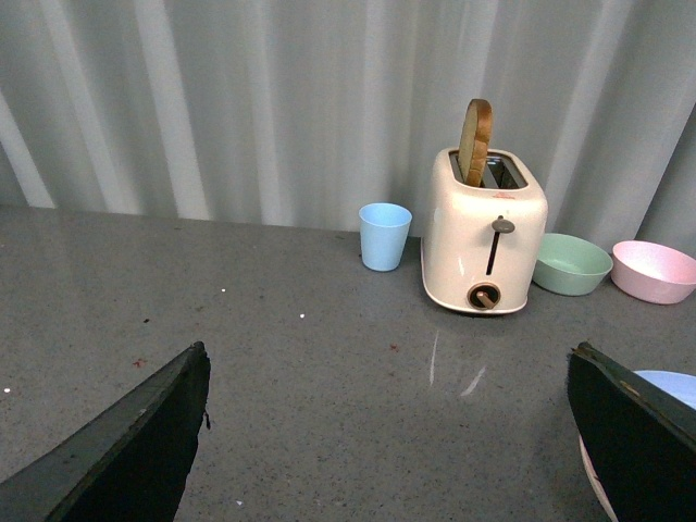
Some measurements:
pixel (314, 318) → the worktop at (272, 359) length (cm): 9
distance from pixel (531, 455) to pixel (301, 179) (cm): 53
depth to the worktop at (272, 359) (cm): 49
